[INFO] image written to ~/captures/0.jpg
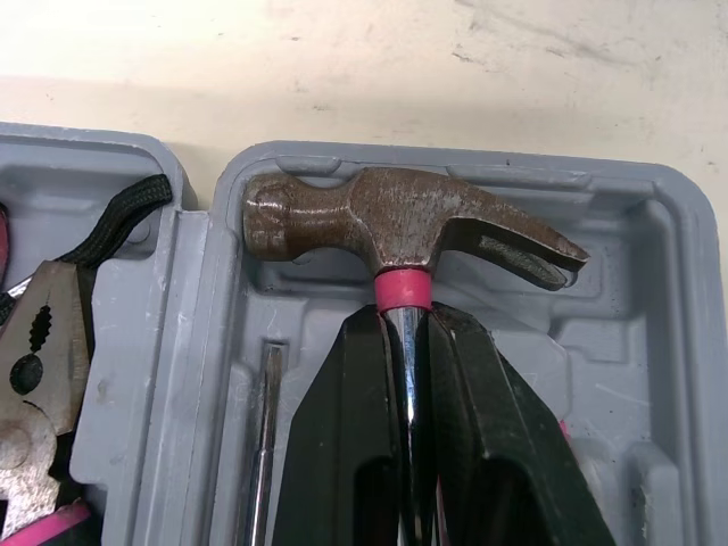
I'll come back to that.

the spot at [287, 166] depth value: 11.3 cm.
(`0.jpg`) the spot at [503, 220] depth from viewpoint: 9.5 cm.
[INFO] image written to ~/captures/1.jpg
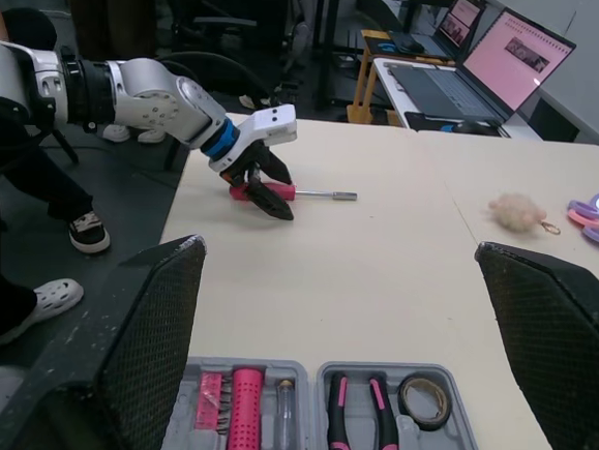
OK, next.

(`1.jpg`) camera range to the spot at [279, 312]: 41.0 cm.
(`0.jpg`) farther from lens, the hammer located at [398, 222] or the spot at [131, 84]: The spot at [131, 84].
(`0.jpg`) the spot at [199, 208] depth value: 13.4 cm.
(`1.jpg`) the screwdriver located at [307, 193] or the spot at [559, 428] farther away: The screwdriver located at [307, 193].
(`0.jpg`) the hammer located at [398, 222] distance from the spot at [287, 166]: 3.6 cm.
